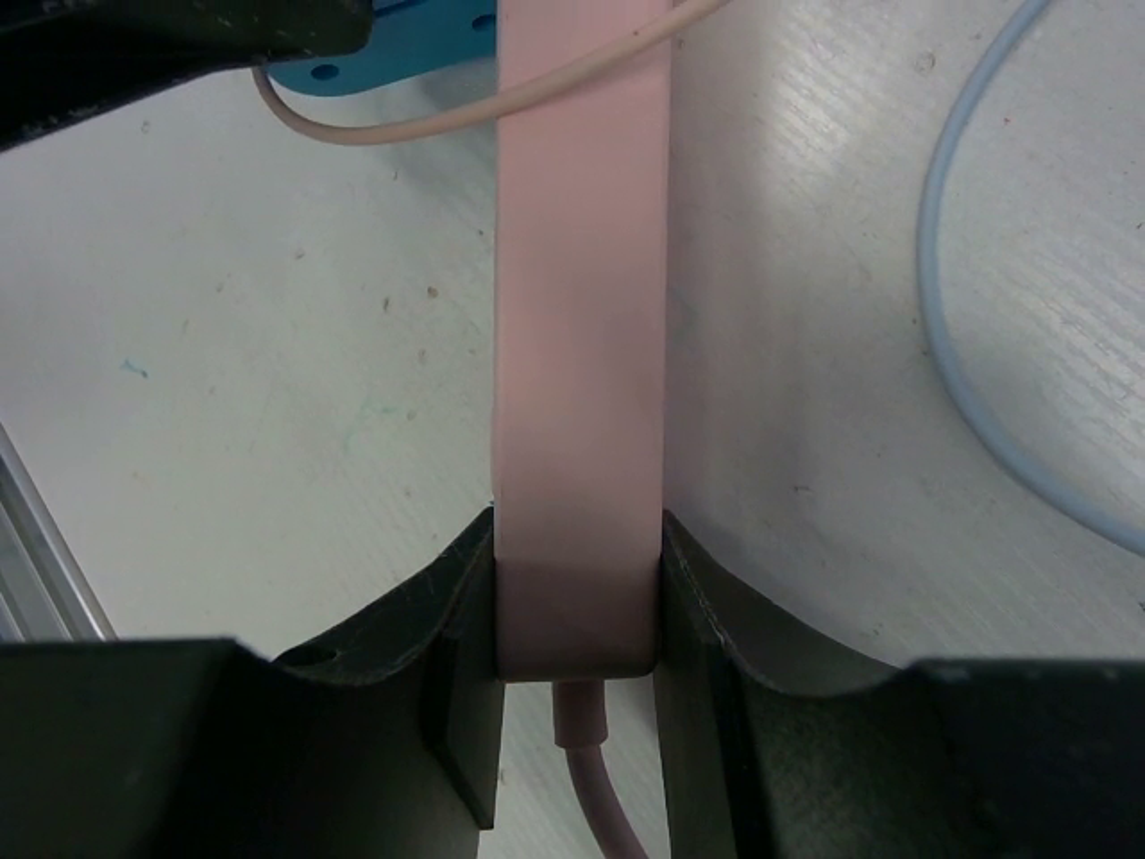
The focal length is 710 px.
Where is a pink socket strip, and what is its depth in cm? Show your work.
Pixel: (582, 160)
Edge pixels: (574, 676), (584, 87)
Size in the image = sqrt((584 - 574)^2 + (676 - 87)^2) = 589 px
Actual size ≈ 9.3 cm
Distance = focal length * actual size / size in the image = 710 * 9.3 / 589 = 11.2 cm
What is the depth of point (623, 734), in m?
0.159
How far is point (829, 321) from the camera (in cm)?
13.3
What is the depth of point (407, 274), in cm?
18.1
